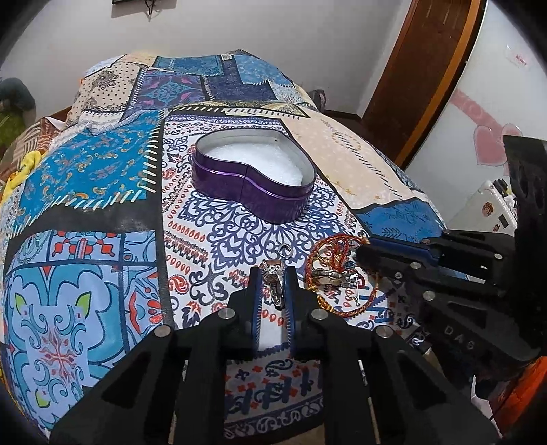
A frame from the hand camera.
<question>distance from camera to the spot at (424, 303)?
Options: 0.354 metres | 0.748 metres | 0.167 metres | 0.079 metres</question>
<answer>0.079 metres</answer>
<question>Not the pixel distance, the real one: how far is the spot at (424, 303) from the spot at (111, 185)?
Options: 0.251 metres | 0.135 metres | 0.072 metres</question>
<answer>0.251 metres</answer>
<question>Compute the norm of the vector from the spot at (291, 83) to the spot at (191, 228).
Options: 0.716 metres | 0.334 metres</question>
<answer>0.716 metres</answer>
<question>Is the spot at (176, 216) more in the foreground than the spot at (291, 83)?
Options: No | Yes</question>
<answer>Yes</answer>
